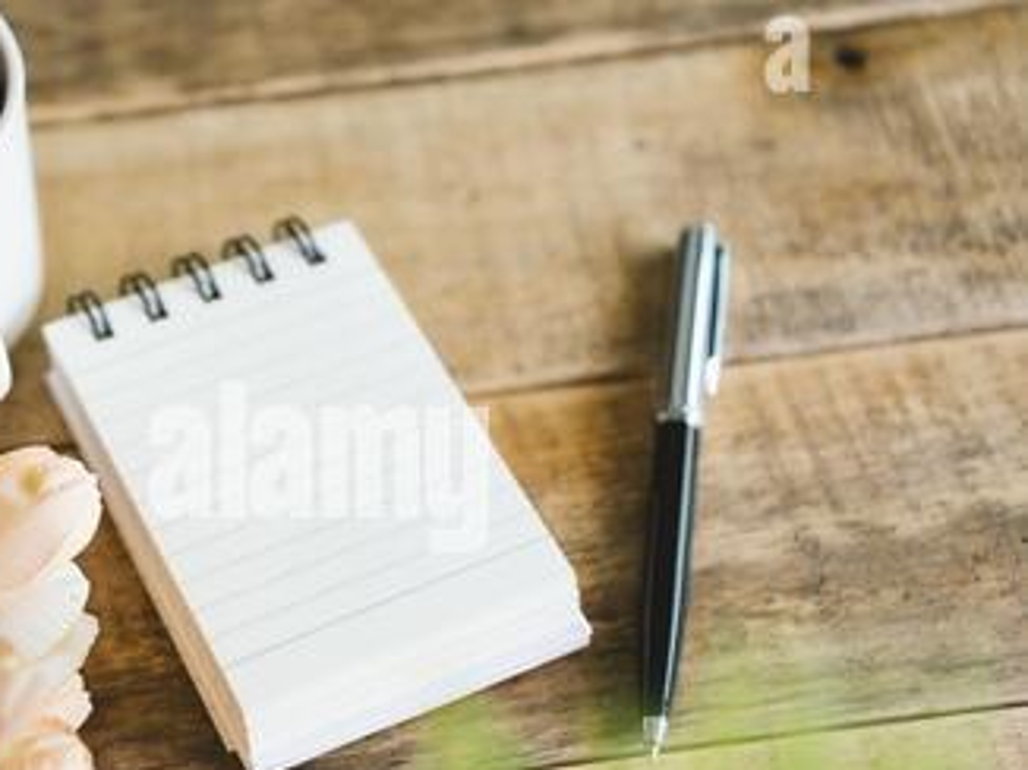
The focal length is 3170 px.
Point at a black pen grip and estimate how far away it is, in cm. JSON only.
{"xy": [666, 560], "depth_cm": 75.4}
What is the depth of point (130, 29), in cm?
87.7
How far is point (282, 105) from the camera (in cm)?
85.9
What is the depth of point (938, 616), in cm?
75.6
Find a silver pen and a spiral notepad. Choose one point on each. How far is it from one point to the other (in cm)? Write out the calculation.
Silver pen: at (679, 465), depth: about 76.9 cm
Spiral notepad: at (304, 497), depth: about 75.7 cm
Offset in the image plane: about 9.1 cm
Depth offset = 76.9 - 75.7 = 1.2 cm
Distance = sqrt(offset in the image plane^2 + depth offset^2) = sqrt(9.1^2 + 1.2^2) = 9.2 cm
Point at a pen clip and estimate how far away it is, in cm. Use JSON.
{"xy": [717, 320], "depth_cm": 79.8}
